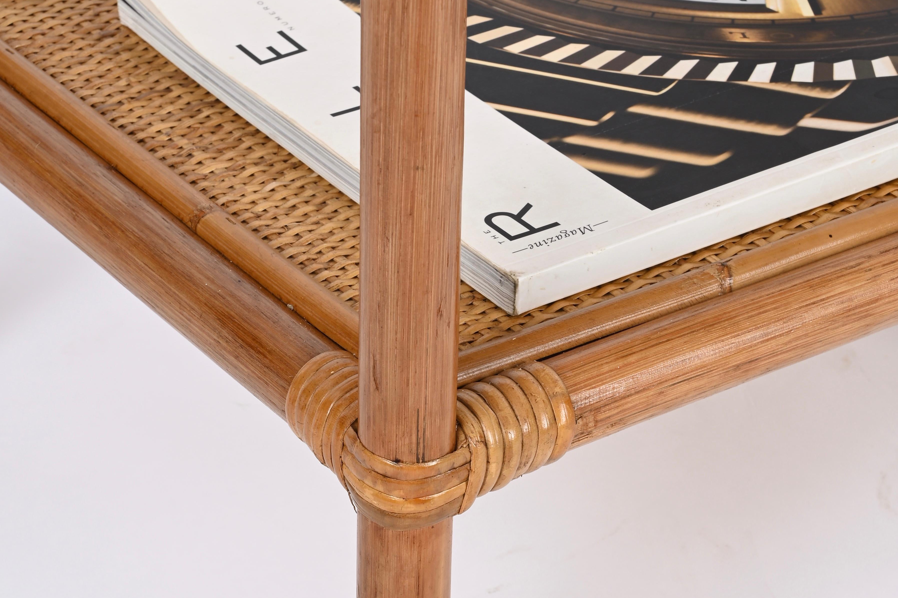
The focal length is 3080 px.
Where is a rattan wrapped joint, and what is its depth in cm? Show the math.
Position in the image: (450, 480)
Edge pixels: (305, 441), (571, 438)
Size in pixels = √((571 - 305)² + (441 - 438)²) = 266 px
Physical size ≈ 9.8 cm
Depth = focal length · physical size / size in pixels = 3080 · 9.8 / 266 = 113.5 cm
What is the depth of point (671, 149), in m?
1.269
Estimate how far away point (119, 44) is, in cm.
137.2
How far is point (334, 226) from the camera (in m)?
1.255
